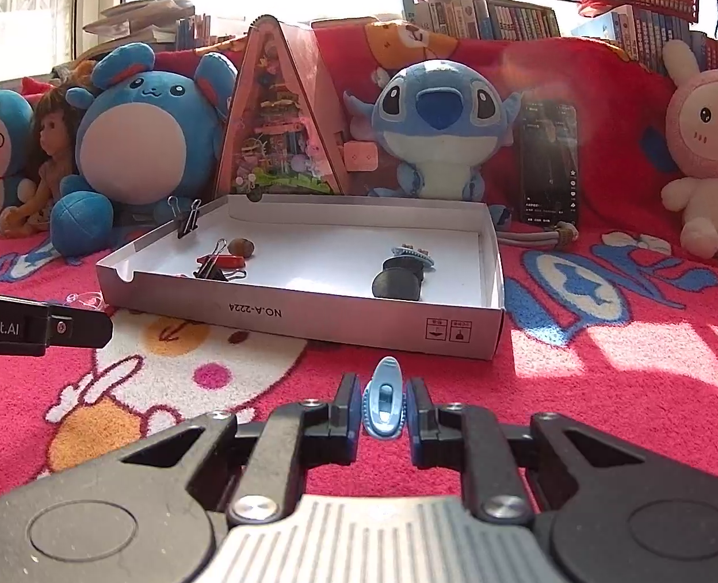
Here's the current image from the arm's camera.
- What's the length of the vector from the tray at (330, 323) to the surface at (46, 449)? A rough figure will do. Write numbers in words.
- Eighteen centimetres.
- Give me the depth of the surface at (75, 440). A rough figure will do. Write numbers in words.
- Eighteen centimetres.
- Distance of the tray at (330, 323) from camera < 15 centimetres?
- No.
